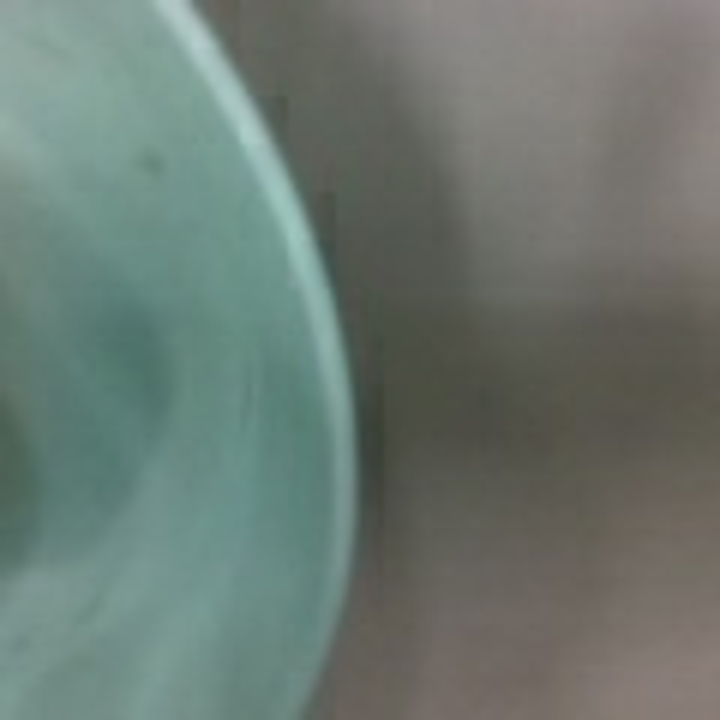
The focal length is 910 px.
Of pixel [699, 639] and pixel [81, 129], which is a longer way from the camera? Reply in plain English.
I think pixel [699, 639].
Need depth of pixel [123, 615] from the camera. Reply in plain English.
The camera is 12.1 cm from pixel [123, 615].
How far off is pixel [81, 699] from whoever took this picture? Reply in plain English.
Roughly 11.8 cm from the viewpoint.
Pixel [87, 369] — depth? Reply in plain English.
I'd say 12.4 cm.
